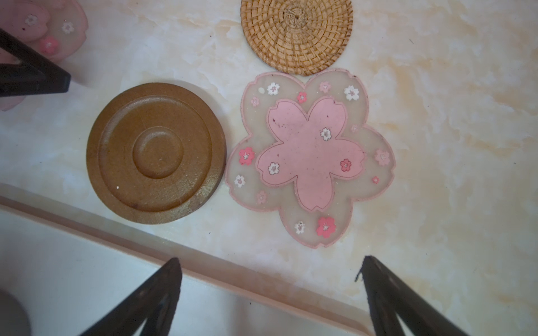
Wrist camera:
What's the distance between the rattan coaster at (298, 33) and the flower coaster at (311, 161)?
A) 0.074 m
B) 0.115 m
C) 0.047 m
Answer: B
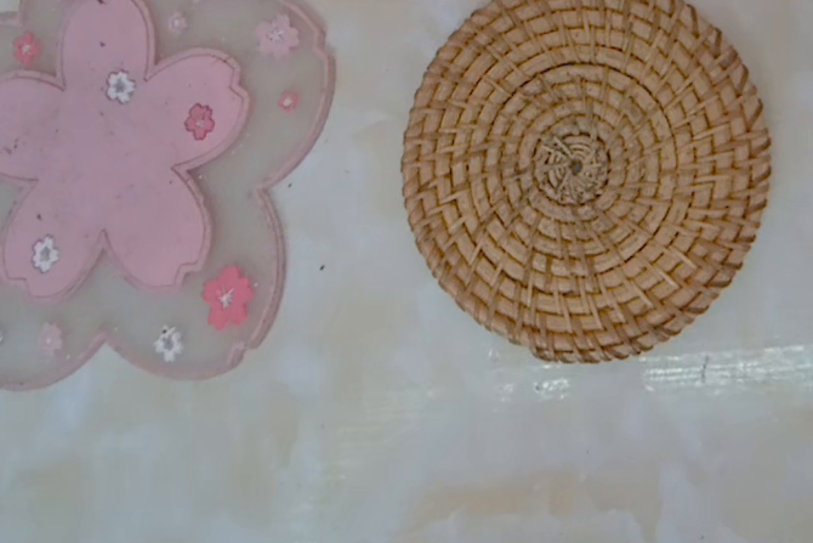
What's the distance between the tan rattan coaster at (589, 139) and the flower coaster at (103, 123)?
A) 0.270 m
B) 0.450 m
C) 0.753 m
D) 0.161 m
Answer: D
